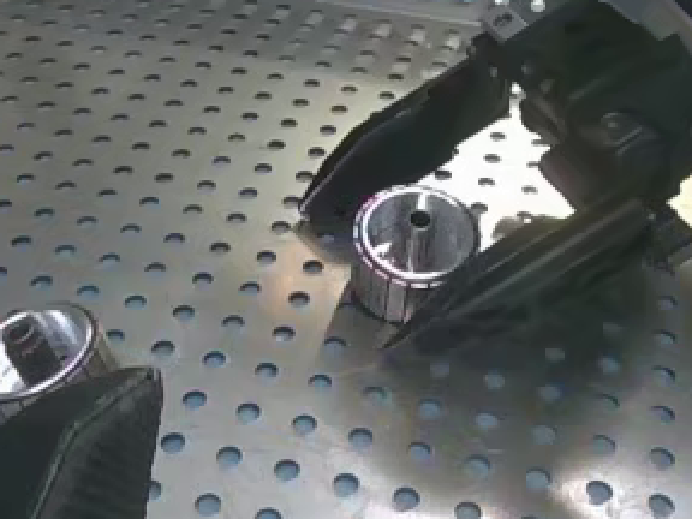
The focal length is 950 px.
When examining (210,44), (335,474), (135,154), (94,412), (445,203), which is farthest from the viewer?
(210,44)

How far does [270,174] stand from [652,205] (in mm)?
132

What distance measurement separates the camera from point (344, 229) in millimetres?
297

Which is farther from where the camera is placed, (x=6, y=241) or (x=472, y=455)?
(x=6, y=241)

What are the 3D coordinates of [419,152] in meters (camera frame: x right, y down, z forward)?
(0.022, -0.032, 0.293)

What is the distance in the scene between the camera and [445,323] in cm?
25.1

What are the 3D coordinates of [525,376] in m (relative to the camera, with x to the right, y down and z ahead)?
(0.048, 0.032, 0.252)

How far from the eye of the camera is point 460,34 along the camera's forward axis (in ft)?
1.30

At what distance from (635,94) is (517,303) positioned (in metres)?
0.06

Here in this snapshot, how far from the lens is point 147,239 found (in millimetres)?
291

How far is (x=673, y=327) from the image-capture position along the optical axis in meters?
0.27

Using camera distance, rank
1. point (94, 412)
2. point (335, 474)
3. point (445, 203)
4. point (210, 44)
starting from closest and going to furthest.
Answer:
point (94, 412) < point (335, 474) < point (445, 203) < point (210, 44)

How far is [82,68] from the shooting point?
1.214 ft

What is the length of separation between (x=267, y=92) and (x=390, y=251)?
120mm

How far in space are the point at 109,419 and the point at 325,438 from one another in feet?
0.49

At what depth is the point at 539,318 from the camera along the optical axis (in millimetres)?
269

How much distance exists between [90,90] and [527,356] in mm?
197

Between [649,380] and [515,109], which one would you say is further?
[515,109]

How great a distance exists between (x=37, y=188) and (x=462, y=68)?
0.14 m

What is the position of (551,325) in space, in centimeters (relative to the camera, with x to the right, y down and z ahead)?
(5.8, 1.9, 26.7)

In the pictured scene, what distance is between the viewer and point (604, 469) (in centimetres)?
22.9

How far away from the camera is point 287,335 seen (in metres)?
0.26

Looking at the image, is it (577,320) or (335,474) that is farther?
(577,320)
